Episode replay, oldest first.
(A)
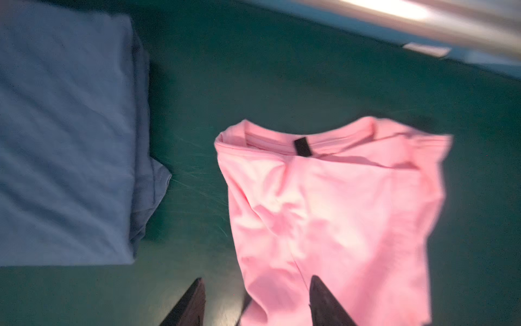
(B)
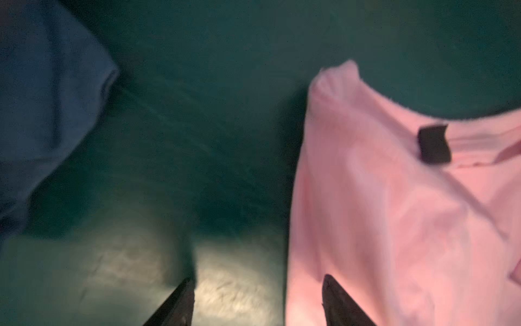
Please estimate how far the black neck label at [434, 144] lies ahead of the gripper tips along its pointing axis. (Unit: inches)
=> 1.7 inches
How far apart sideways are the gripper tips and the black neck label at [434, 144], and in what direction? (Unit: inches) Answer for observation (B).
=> 4.3 inches right
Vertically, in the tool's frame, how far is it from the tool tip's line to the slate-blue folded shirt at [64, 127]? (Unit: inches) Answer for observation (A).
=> 1.8 inches up
